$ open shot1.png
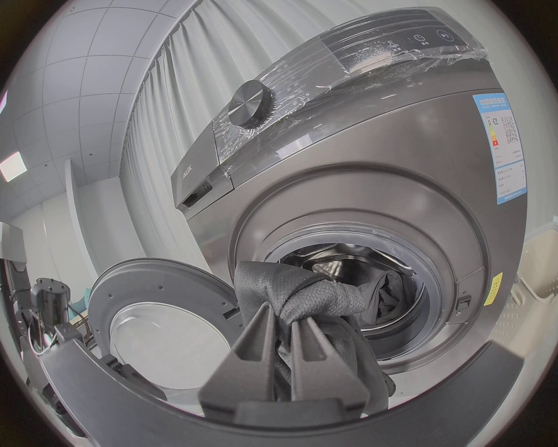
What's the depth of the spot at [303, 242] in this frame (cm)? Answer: It's roughly 19.9cm from the lens.
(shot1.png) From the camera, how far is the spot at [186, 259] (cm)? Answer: Its depth is about 157.1cm.
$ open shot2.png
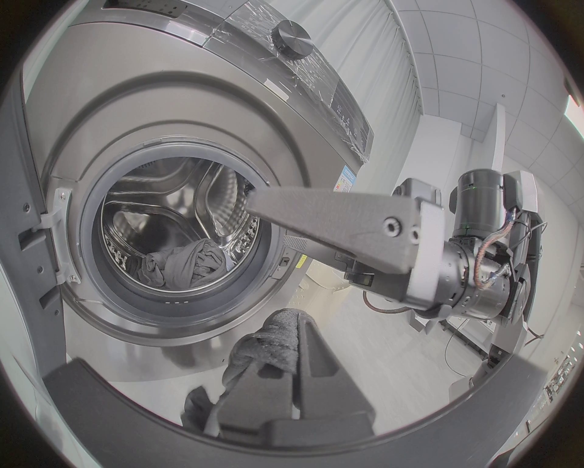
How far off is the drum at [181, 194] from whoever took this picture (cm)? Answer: Roughly 39.4cm from the viewpoint.
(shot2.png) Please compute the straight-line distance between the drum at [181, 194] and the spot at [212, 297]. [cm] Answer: It comes to 29.9cm.
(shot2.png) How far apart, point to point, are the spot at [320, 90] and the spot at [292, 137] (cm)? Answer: 8.9cm or so.
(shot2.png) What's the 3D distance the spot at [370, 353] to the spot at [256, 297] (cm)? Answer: I'd say 92.8cm.
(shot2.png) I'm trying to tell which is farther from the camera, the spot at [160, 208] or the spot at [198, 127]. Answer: The spot at [160, 208] sits farther back.
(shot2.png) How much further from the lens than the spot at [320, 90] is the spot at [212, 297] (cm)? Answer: Close to 13.8cm.
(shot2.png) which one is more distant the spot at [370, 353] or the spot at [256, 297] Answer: I'd go with the spot at [370, 353].
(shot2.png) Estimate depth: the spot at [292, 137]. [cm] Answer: 21.4cm from the camera.
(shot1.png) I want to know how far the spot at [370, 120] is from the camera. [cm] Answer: Roughly 11.0cm.
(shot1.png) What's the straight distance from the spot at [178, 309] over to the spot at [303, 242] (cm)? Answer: That's roughly 28.1cm.
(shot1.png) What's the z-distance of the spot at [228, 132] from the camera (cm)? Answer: The spot at [228, 132] sits about 18.6cm away.
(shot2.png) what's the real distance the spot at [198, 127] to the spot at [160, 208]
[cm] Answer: About 35.6cm, straight-line.
